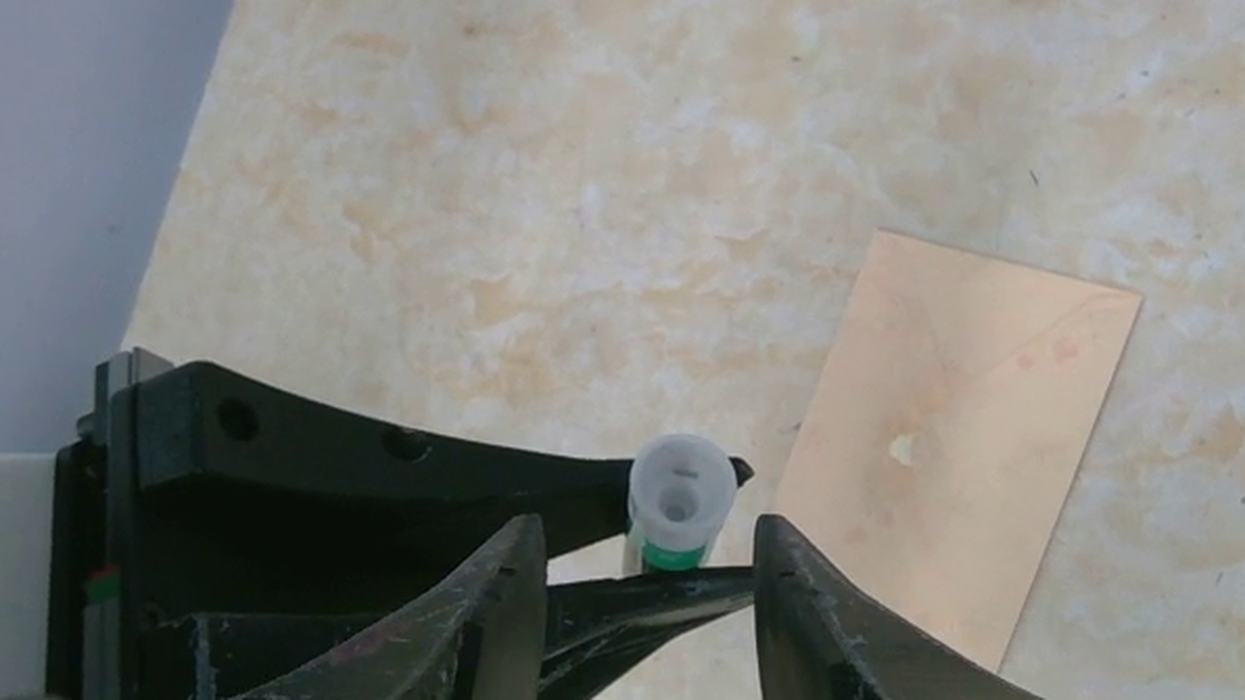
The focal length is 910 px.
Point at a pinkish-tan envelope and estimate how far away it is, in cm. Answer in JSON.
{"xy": [976, 350], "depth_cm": 37.2}
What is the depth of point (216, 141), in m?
0.636
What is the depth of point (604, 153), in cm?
47.6
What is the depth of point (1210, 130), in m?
0.344
